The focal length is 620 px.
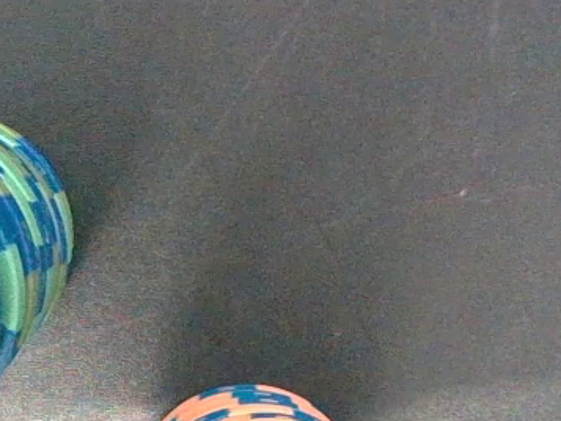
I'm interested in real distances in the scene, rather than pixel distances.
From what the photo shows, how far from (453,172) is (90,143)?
6.0 centimetres

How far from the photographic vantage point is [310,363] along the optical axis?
10.7cm

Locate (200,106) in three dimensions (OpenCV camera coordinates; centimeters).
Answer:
(-1.3, -1.7, 10.1)

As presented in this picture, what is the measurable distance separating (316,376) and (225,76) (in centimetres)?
5.4

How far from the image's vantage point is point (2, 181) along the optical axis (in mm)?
77

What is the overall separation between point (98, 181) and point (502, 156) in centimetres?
6.7

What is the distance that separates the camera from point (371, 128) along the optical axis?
0.340 feet

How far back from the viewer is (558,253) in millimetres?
109

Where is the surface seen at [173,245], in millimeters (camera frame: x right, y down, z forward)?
(-18, 6, 103)

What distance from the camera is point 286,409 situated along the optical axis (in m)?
0.10

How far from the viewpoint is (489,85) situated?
104 mm

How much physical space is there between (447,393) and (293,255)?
38 mm

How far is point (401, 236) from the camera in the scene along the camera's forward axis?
0.11 metres

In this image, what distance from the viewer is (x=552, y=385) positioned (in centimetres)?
11.1

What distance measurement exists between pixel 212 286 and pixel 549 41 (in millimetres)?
68

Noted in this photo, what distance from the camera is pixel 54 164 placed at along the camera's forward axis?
0.10 m

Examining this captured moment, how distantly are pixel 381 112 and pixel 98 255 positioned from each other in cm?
5.3

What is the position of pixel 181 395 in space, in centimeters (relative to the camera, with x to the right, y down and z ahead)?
(-1.8, 3.3, 10.6)
